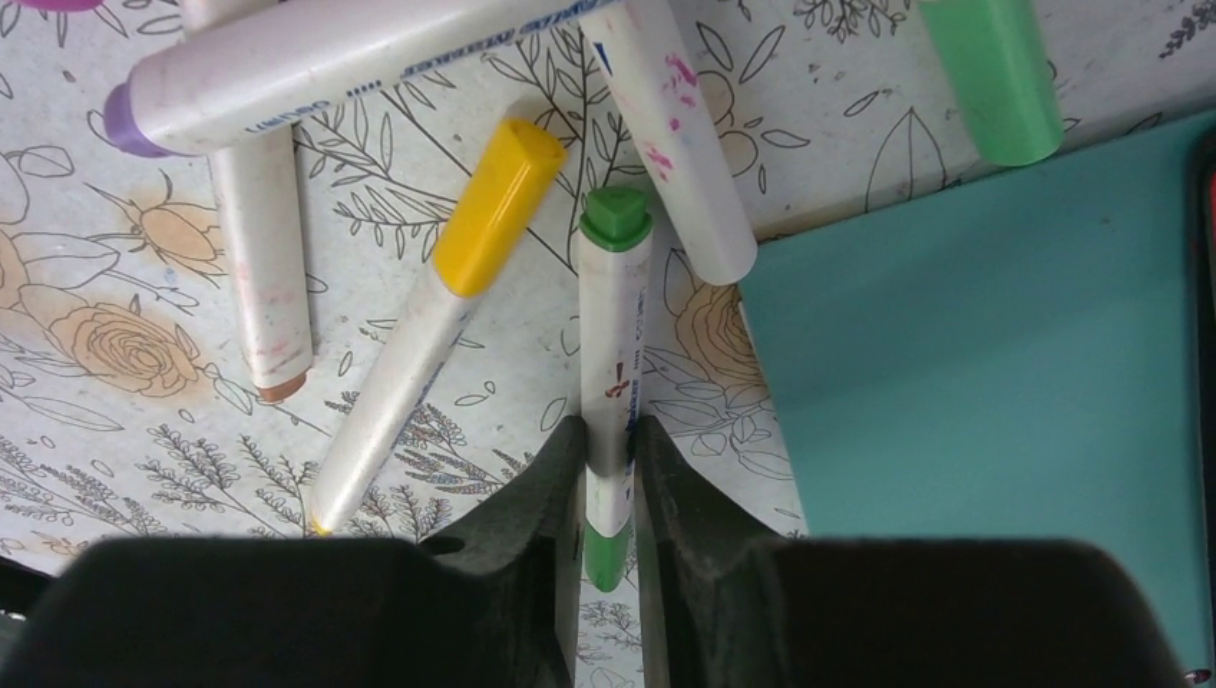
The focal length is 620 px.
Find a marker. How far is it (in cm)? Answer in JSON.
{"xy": [525, 154], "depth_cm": 9.7}
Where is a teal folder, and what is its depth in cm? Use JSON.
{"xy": [972, 318], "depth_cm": 12.5}
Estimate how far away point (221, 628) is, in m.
0.03
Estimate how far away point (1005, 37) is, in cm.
8.5
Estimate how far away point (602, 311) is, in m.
0.12
